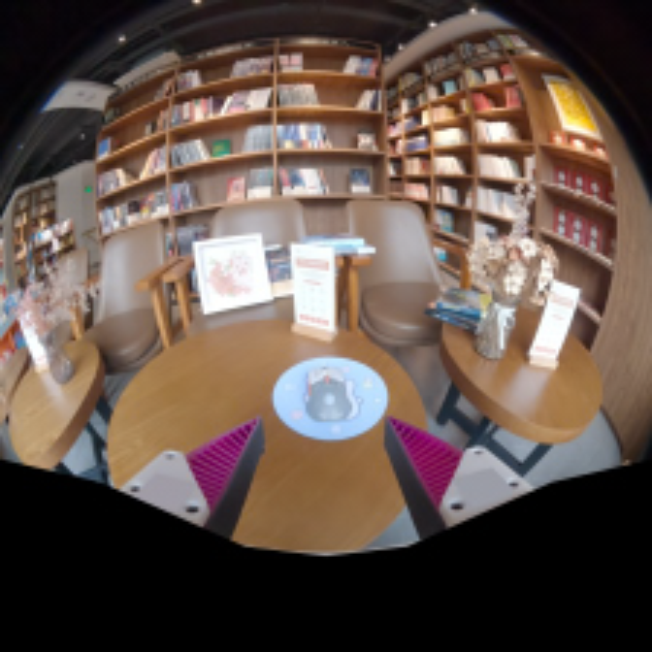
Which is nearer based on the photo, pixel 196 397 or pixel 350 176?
pixel 196 397

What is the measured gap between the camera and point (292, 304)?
0.979 m

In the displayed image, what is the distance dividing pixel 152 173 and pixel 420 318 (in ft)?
7.106

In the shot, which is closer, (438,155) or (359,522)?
(359,522)

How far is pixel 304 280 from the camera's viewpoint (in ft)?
1.825

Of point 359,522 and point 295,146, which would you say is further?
point 295,146

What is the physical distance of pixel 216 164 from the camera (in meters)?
1.622

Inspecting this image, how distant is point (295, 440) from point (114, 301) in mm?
1233

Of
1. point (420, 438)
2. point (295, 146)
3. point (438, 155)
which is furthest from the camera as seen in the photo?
point (438, 155)

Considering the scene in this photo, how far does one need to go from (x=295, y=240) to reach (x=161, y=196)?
1.446 m

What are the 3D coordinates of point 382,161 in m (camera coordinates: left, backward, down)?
(-0.463, -1.737, -1.336)

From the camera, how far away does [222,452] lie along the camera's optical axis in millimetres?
107

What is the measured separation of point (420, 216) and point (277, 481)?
131.2 cm

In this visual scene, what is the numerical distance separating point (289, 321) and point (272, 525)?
0.506 meters

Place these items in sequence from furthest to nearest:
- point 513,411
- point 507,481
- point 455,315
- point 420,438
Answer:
point 455,315, point 513,411, point 420,438, point 507,481

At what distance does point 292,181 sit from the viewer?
1685 mm

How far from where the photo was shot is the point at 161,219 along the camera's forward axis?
1.804 m

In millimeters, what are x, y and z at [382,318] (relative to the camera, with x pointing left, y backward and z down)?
(-201, -893, -22)

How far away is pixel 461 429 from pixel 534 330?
0.513m

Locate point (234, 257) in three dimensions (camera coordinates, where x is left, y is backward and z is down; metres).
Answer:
(0.360, -0.933, -0.264)

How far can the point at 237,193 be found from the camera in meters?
1.830

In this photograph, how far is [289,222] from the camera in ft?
3.531

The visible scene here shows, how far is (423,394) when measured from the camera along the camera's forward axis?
116.0 centimetres
